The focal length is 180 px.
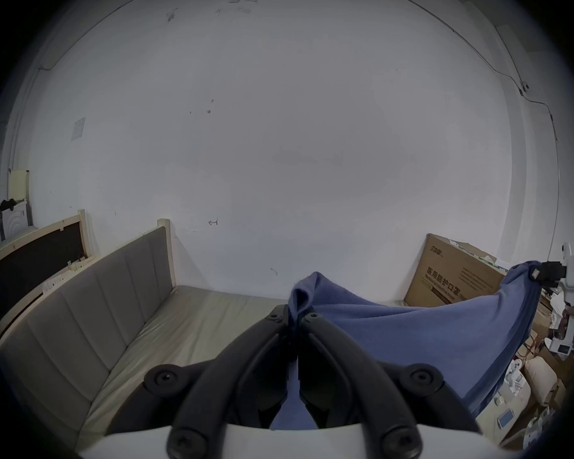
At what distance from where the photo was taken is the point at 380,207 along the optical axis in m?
0.868

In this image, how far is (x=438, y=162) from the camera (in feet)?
2.610

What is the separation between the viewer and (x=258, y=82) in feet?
2.219

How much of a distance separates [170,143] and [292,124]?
2.044 ft

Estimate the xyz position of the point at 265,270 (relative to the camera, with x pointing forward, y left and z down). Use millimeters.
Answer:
(935, 112, 219)

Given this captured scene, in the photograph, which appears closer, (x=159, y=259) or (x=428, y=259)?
(x=159, y=259)

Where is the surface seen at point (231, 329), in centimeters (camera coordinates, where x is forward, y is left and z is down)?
(69.2, 24.9, 43.7)

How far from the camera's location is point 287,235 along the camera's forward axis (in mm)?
888

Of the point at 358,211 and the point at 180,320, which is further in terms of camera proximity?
the point at 358,211

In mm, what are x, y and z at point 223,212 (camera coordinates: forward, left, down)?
(845, 309, -83)

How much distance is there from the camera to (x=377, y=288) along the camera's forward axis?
100.6 centimetres

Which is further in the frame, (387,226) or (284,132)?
(387,226)

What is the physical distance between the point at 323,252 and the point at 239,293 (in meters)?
0.524

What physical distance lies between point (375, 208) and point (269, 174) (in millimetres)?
562

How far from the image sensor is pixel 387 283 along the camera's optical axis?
1.003m

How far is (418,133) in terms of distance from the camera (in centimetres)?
75.2

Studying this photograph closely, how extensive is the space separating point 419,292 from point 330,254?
68.7cm

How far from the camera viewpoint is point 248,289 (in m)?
0.962

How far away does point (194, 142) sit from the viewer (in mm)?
745

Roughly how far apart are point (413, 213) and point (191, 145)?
1.250 meters

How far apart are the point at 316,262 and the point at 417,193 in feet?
2.360
